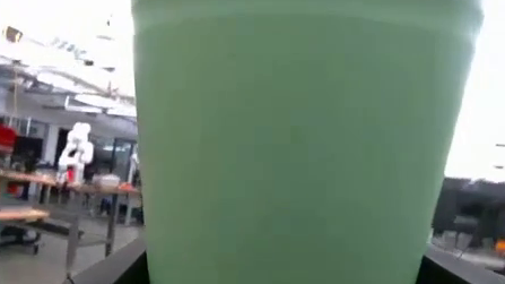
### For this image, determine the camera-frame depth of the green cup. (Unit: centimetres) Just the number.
5.9

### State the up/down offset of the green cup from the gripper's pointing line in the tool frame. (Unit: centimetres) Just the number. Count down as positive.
-3.7

